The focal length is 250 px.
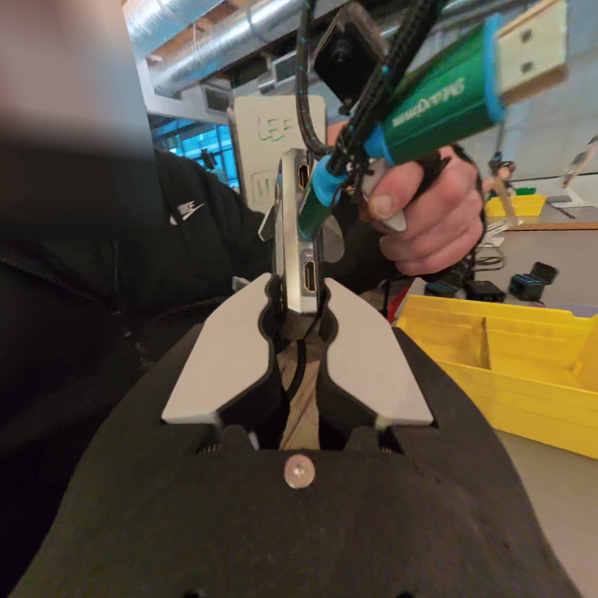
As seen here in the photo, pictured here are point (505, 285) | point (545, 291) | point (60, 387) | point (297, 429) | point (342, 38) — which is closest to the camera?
point (342, 38)

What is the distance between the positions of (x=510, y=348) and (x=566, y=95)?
16.107 ft

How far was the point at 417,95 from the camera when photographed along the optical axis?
6.7cm

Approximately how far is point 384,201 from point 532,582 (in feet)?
0.44

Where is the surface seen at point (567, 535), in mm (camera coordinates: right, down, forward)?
(255, 225, 238)

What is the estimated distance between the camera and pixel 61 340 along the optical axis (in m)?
0.23

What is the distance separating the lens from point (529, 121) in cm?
347.0

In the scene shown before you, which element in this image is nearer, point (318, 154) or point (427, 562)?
point (427, 562)

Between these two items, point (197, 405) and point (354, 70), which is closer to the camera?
point (197, 405)

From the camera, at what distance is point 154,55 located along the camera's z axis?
12.079 feet

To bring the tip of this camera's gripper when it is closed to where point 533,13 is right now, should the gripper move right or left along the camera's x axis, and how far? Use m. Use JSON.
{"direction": "right", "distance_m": 0.049}

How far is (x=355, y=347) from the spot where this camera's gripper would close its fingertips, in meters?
0.07

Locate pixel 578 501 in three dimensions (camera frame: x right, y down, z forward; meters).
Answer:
(0.290, 0.211, 0.261)

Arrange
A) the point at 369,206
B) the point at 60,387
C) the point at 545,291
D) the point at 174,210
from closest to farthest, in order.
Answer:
the point at 369,206, the point at 60,387, the point at 174,210, the point at 545,291

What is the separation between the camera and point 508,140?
11.947ft

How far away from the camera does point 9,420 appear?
0.21 meters

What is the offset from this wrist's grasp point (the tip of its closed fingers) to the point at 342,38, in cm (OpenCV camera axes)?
(3.0, -17.3, 3.3)

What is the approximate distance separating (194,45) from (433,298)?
4508 millimetres

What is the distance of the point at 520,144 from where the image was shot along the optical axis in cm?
359.5

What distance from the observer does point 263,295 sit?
0.11 metres

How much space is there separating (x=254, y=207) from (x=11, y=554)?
0.70 m

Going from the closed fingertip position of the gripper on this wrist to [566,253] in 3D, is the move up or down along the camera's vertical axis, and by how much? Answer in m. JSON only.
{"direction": "up", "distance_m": 0.171}

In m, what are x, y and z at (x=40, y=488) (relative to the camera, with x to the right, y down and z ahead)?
(-0.248, 0.182, 0.241)

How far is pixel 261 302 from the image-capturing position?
0.10 m

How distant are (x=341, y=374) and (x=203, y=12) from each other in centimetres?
368.6

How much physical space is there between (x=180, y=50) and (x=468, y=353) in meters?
4.84

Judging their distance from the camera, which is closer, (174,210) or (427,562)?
(427,562)
